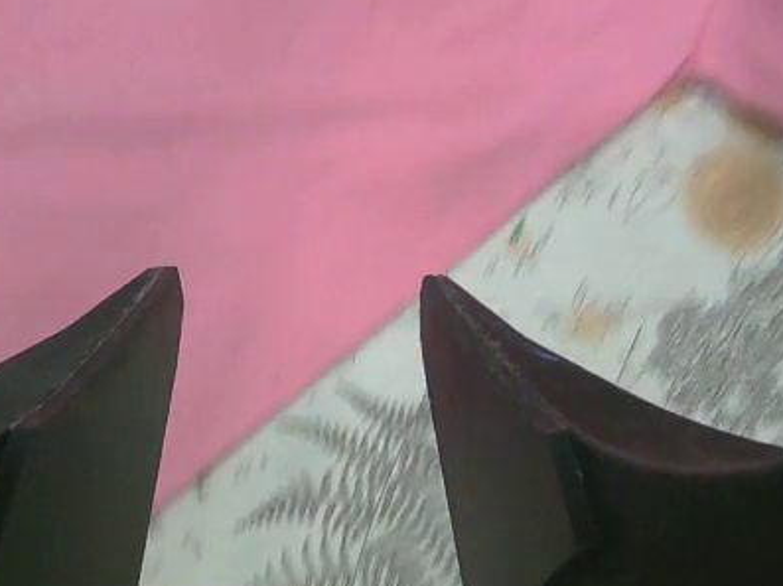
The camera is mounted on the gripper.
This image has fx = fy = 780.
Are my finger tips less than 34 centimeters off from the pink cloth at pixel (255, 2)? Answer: Yes.
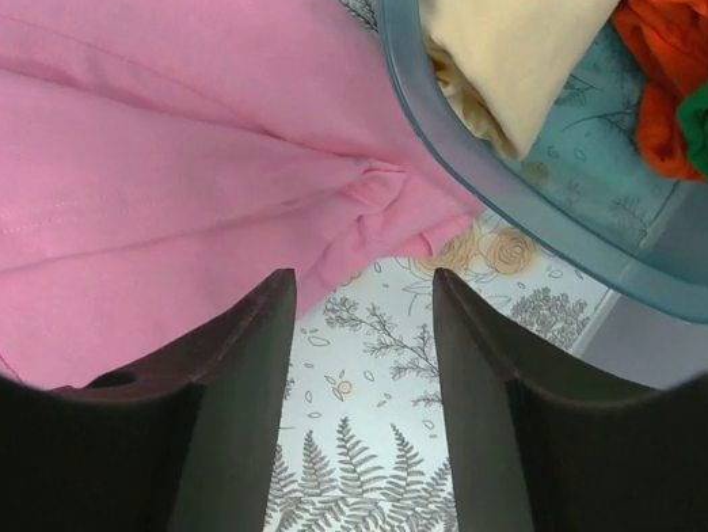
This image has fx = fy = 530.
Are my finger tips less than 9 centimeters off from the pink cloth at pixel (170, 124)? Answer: No.
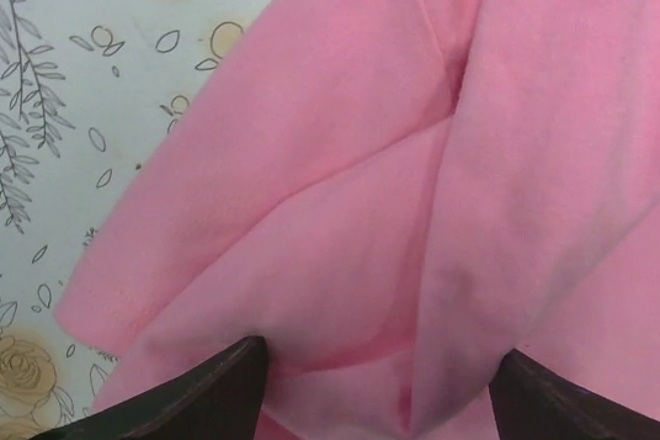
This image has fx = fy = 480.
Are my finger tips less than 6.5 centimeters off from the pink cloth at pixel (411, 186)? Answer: Yes.
